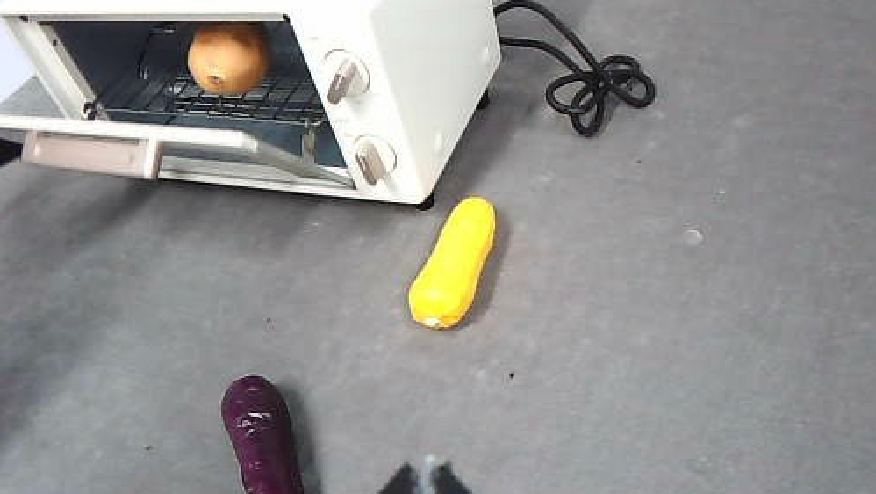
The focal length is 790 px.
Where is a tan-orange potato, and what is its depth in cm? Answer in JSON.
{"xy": [225, 58], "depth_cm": 62.0}
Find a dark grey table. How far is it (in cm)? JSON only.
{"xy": [734, 352], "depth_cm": 53.8}
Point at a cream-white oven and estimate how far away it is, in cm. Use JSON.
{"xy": [383, 14], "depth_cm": 55.0}
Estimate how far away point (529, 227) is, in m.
0.657
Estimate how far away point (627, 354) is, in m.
0.557
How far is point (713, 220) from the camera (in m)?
0.618
